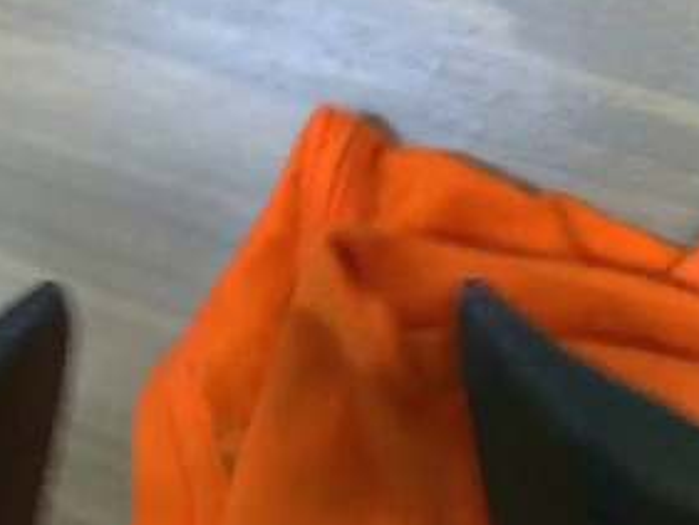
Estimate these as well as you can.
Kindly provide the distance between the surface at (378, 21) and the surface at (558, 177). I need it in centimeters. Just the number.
4.9

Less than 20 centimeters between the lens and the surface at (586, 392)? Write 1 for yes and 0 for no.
1

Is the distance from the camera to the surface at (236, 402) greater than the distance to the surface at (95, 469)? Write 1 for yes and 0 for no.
0

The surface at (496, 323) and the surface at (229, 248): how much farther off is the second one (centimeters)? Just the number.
8.9

